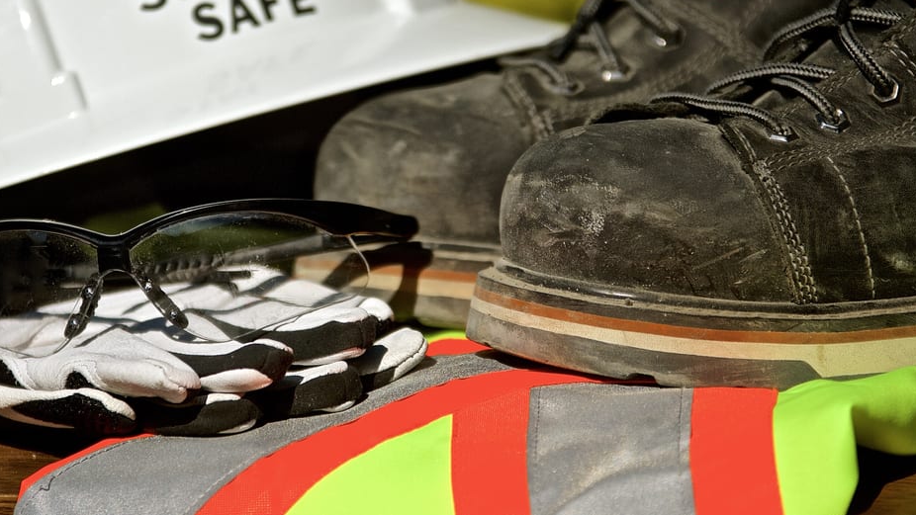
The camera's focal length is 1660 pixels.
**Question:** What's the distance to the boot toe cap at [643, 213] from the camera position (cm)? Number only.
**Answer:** 49.7

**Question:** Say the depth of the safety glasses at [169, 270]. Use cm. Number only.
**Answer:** 56.6

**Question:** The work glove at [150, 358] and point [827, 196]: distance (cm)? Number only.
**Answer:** 21.0

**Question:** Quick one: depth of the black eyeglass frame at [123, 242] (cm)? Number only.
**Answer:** 53.7

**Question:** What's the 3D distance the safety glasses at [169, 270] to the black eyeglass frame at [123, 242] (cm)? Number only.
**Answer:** 3.3

